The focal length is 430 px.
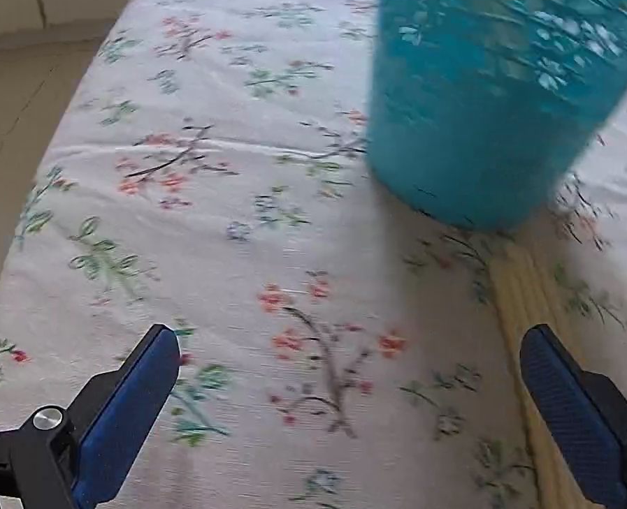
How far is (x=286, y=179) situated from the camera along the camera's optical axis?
0.187 meters

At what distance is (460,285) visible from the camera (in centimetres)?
16.3

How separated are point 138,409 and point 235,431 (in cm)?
4.3

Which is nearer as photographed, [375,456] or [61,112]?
[375,456]

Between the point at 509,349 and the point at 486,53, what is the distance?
106 mm

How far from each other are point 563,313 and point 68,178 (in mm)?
226

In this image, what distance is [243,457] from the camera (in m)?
0.121

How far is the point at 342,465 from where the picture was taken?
0.399 feet

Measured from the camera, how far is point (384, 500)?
0.378ft

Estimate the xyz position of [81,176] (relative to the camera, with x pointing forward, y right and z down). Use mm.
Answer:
(175, -107, -33)

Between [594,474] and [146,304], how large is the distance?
0.144m

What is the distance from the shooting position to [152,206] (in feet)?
0.561

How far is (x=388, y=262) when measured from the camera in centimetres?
16.7

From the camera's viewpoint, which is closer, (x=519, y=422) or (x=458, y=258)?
(x=519, y=422)

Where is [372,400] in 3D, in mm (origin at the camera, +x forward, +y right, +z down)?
(135, 18, 48)

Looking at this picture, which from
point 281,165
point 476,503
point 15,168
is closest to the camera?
point 476,503

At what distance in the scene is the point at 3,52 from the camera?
96.0 centimetres

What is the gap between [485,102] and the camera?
126 mm

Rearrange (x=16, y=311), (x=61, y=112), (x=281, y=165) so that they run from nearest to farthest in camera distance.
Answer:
1. (x=16, y=311)
2. (x=281, y=165)
3. (x=61, y=112)

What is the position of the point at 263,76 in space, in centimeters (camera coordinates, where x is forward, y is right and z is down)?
(23.0, -3.0, -10.1)

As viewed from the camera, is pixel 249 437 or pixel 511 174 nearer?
pixel 249 437

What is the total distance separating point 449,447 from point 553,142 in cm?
11.1

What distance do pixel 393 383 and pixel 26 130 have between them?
99.0 cm
